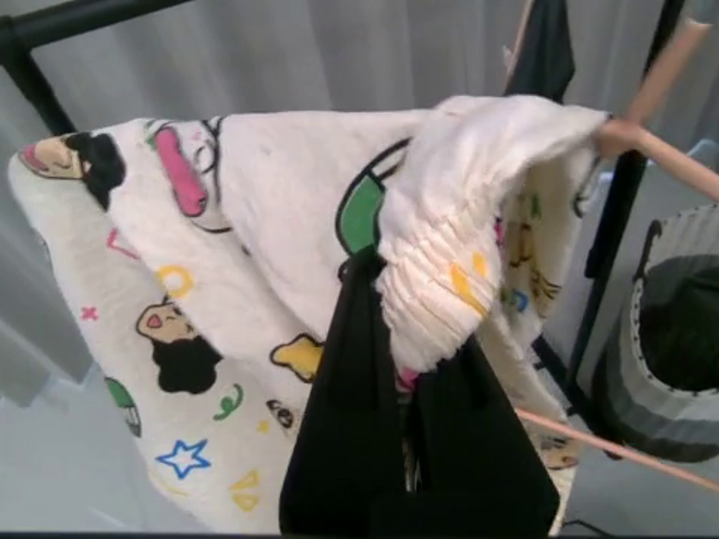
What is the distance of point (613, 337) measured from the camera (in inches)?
40.88

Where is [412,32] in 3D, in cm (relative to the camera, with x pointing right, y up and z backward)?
(12.1, 54.4, -111.2)

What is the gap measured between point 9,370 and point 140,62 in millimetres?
1018

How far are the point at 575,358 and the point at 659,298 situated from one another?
270mm

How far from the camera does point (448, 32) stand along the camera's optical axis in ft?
3.755

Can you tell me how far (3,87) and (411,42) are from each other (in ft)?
2.842

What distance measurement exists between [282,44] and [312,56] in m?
0.072

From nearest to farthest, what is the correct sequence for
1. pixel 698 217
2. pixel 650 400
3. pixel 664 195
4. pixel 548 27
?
pixel 548 27
pixel 650 400
pixel 698 217
pixel 664 195

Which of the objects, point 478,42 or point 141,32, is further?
point 478,42

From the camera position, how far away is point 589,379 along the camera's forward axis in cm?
119.7

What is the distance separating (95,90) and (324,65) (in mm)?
500

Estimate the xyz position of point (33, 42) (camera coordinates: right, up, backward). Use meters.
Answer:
(-0.273, 0.191, -0.394)

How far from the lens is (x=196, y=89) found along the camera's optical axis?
1072mm

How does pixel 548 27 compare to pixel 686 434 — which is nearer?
pixel 548 27

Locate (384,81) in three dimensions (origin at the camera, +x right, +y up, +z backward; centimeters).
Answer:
(5.9, 45.6, -117.9)

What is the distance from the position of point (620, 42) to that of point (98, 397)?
1844 mm

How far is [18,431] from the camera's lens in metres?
1.407

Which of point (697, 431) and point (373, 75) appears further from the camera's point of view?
point (373, 75)

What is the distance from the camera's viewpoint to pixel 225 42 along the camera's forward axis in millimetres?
1018

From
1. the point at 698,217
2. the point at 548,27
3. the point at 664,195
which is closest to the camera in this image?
the point at 548,27

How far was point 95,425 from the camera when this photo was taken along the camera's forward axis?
4.564ft

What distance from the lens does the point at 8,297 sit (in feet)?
4.087

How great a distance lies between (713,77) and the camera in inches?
59.88
